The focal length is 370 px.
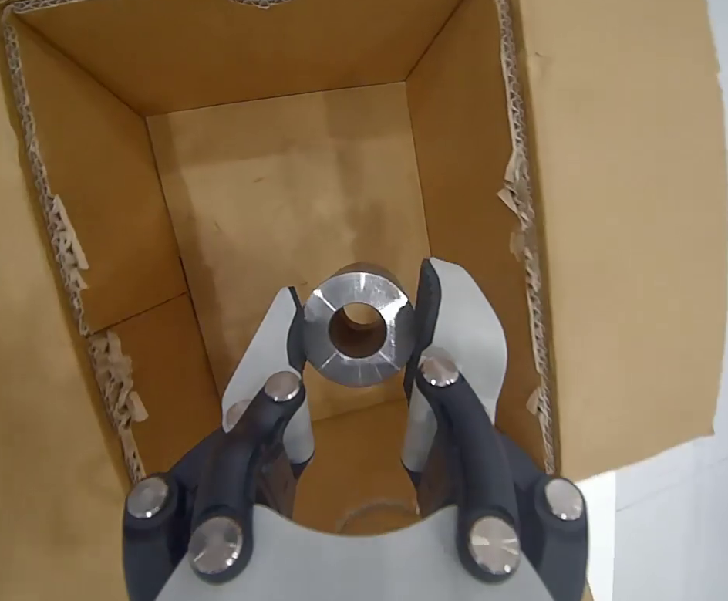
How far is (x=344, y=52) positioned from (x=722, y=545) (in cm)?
226.0

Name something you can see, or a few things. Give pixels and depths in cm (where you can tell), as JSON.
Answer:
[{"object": "metal sleeve", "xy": [357, 330]}, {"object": "open cardboard box", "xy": [616, 176], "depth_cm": 20.1}]

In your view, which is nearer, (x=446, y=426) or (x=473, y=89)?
(x=446, y=426)

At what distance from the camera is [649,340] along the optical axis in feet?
0.734

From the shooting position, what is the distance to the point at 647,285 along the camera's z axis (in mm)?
216

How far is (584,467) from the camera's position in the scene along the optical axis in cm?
23.3

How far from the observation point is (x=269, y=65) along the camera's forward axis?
245mm

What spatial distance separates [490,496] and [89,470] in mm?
192

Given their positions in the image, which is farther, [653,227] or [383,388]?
[383,388]

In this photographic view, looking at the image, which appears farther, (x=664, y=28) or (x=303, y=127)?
(x=303, y=127)

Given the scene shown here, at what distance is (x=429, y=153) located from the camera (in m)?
0.301

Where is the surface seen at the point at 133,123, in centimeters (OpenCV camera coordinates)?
(-17.4, -13.0, 26.9)

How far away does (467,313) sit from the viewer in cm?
10.5

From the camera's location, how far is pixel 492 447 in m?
0.076

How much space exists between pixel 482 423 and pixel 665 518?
1856 mm

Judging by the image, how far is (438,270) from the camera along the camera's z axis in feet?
0.385

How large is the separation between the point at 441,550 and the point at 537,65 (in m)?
0.218

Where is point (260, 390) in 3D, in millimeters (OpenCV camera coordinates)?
(-26, 24, 94)
